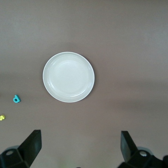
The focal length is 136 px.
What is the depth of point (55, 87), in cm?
55.3
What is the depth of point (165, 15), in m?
0.488
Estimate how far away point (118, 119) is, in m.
0.588
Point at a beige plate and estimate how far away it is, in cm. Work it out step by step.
Location: (68, 76)
Endpoints: (43, 77), (94, 77)
Size in the image = 94 - 43 = 51 px
Physical size ~ 20.1 cm
Depth = focal length * physical size / size in the image = 136 * 20.1 / 51 = 53.6 cm
